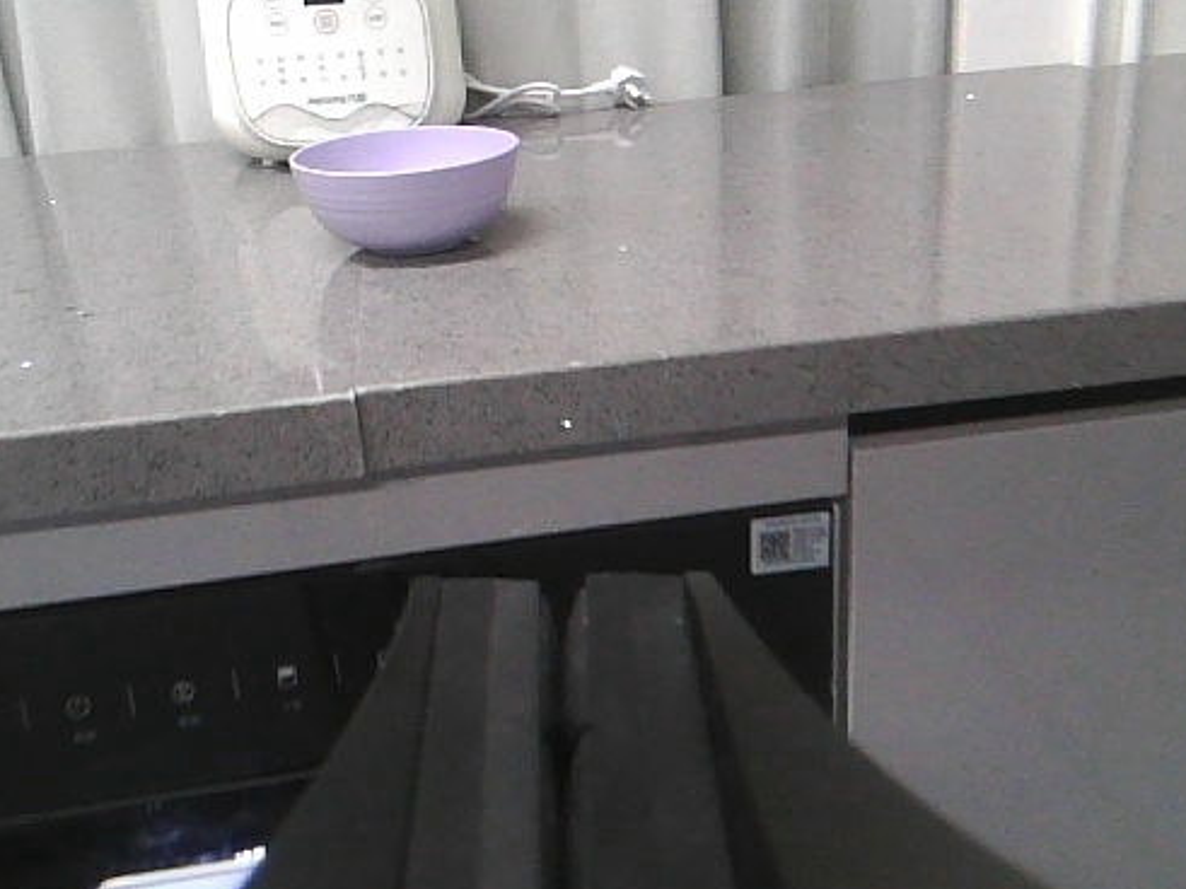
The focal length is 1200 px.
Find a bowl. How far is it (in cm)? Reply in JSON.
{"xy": [402, 192], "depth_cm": 65.3}
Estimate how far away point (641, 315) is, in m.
0.58
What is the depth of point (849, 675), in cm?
61.5
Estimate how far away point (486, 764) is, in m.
0.09
